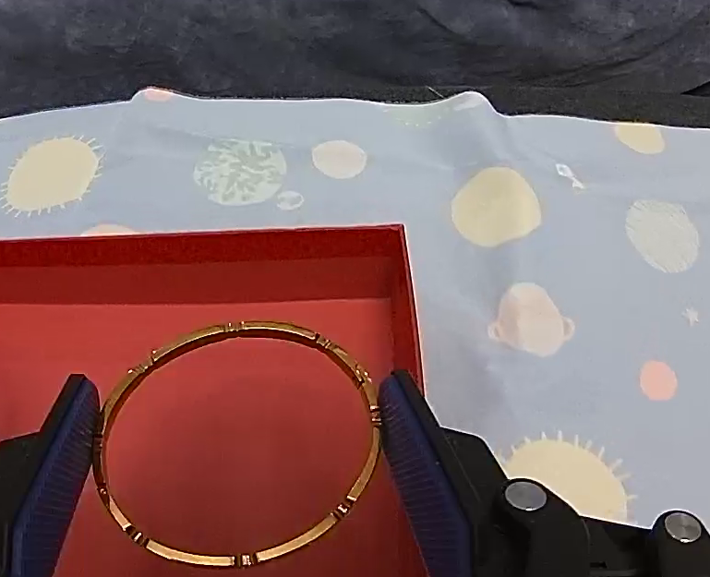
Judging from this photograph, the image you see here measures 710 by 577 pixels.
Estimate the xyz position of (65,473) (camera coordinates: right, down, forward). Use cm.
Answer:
(-4.8, 3.3, 8.5)

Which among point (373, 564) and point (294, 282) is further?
point (294, 282)

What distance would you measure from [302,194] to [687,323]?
0.21m

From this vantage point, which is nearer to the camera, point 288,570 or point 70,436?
point 70,436

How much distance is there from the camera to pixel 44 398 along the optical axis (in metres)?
0.22

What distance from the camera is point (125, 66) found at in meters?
0.69

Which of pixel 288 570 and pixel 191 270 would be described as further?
pixel 191 270

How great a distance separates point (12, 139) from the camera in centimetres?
32.2

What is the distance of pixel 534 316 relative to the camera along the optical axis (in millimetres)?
243

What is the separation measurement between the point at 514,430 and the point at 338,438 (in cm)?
7.0

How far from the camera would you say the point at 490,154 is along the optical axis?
291 mm

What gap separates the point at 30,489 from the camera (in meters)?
0.07

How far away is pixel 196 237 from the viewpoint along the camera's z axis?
21.6 centimetres

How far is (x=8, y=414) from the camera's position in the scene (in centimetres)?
21.6

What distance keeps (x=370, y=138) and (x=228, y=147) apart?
3.16 inches

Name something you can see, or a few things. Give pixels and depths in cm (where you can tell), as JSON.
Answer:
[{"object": "plain gold bangle", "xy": [245, 330]}, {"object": "red box", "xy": [143, 246], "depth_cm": 21.8}]

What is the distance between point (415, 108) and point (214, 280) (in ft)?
0.54

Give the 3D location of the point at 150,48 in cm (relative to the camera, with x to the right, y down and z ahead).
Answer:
(-26.2, -31.9, 67.5)
